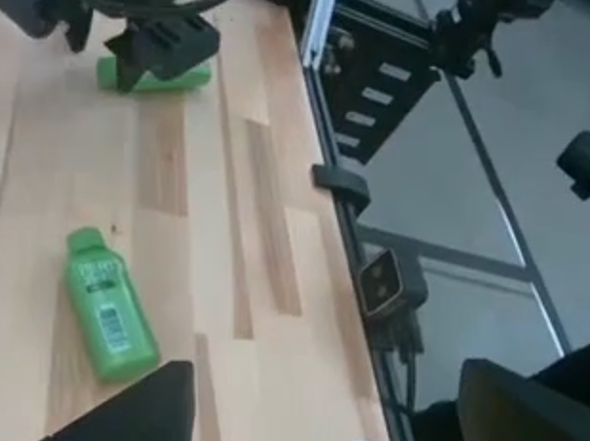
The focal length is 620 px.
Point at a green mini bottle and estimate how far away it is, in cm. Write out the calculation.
Pixel: (117, 331)
Endpoints: (79, 315), (135, 292)
Span in the image = √((135 − 79)² + (315 − 292)²) = 61 px
Real span ≈ 3.6 cm
Depth = focal length × real span / span in the image = 620 × 3.6 / 61 = 36.6 cm
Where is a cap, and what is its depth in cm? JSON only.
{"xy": [88, 240], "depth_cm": 39.3}
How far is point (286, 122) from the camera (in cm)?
60.6
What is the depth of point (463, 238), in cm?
231.9
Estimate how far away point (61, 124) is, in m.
0.47
